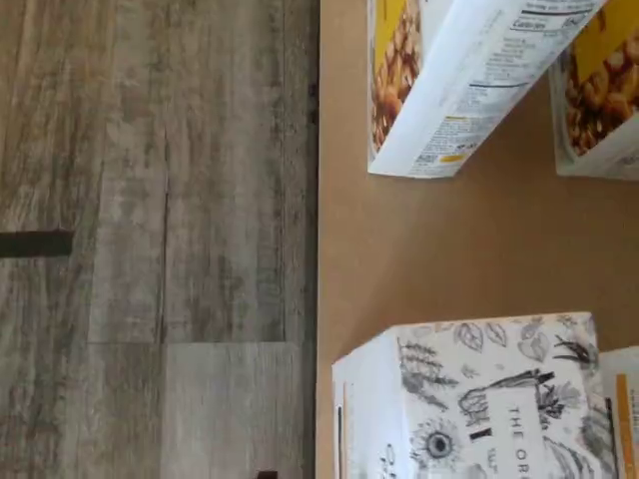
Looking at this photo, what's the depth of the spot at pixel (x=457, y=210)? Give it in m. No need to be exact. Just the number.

0.39

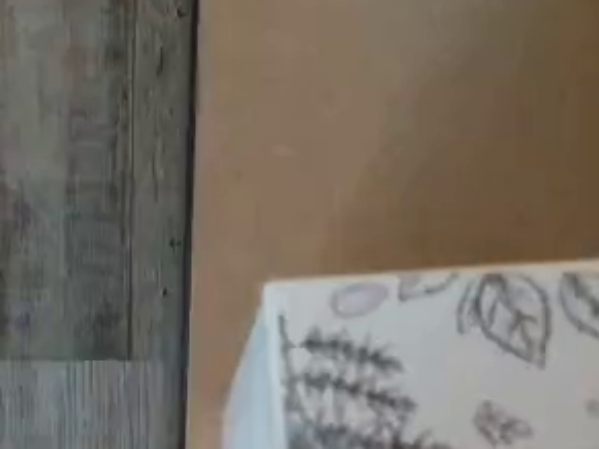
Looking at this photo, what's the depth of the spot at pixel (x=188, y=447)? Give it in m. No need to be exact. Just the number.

0.30

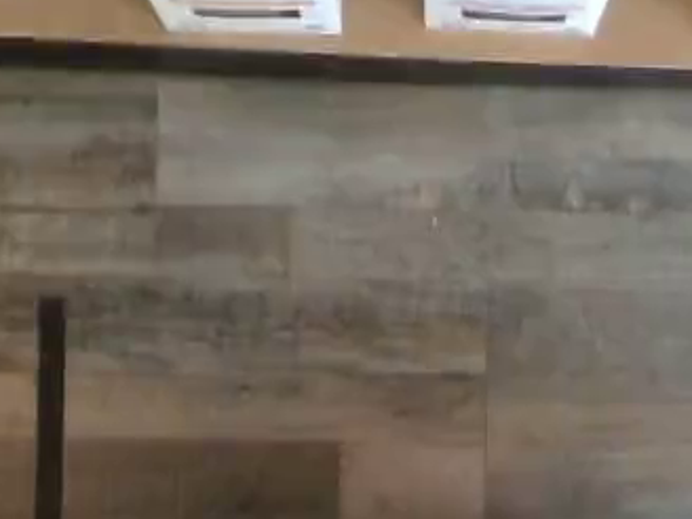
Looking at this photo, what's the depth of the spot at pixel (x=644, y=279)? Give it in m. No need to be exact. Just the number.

0.93

